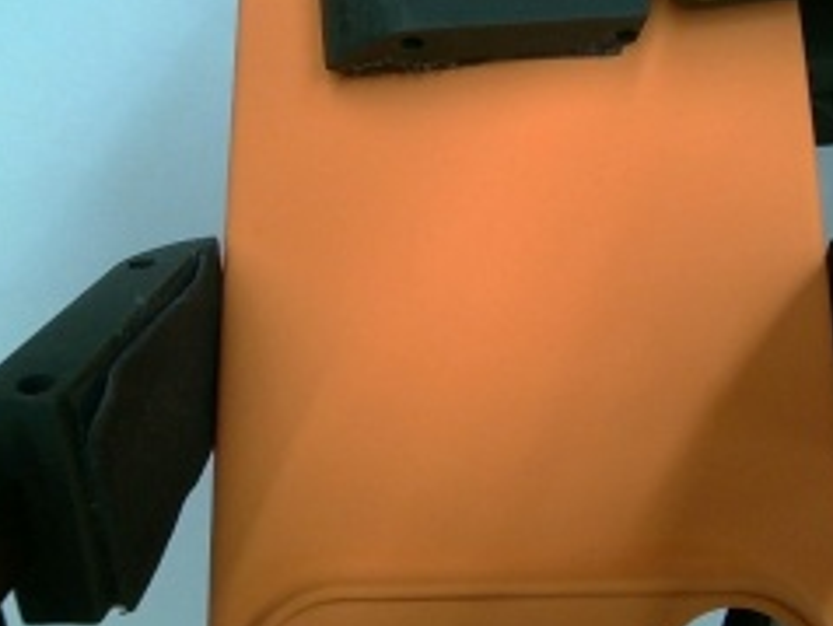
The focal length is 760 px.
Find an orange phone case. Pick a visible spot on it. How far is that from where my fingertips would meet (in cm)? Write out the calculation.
Where the fingertips would meet: at (540, 297), depth: about 11.2 cm
Orange phone case: at (530, 466), depth: about 8.4 cm
Forward = object depth - fingertip depth = 8.4 - 11.2 = -2.8 cm
Right of the fingertips: about -0.4 cm
Down from the fingertips: about 1.8 cm
Distance = sqrt(forward^2 + right^2 + down^2) = sqrt((-2.8)^2 + (-0.4)^2 + 1.8^2) = 3.4 cm
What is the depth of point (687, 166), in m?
0.10
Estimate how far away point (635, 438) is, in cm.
8.4
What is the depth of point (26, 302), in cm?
20.2
